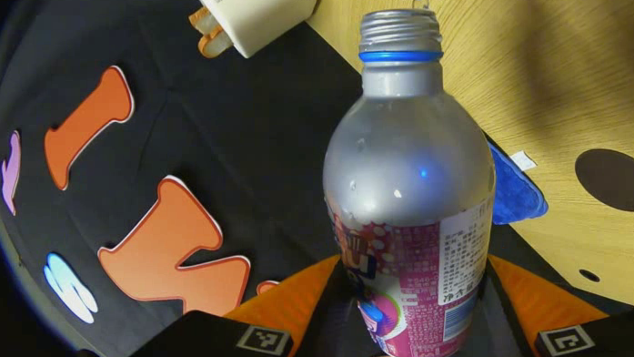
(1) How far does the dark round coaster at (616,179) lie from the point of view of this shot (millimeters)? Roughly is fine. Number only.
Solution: 177
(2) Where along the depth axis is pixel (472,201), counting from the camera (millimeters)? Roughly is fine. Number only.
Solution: 80
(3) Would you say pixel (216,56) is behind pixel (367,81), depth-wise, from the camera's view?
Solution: Yes
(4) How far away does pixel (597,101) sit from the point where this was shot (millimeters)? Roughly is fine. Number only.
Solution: 143
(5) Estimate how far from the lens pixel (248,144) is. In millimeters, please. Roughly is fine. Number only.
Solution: 500
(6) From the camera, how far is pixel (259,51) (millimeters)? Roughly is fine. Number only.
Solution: 499
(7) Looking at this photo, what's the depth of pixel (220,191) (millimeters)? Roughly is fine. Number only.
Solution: 495
